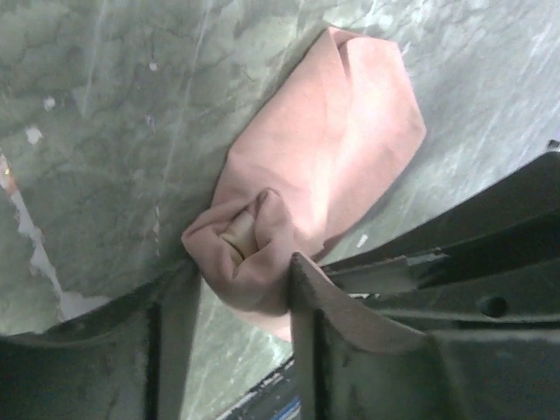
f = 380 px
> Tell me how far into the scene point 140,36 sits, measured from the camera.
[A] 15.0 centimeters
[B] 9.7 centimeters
B
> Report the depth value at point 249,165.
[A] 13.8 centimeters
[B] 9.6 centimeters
A
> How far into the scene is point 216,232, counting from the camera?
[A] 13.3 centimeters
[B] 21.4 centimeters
A
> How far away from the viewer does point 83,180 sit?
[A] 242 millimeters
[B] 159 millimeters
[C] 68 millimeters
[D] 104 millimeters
D
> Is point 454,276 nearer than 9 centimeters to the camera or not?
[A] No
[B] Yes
A
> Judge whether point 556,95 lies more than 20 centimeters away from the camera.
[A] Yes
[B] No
A
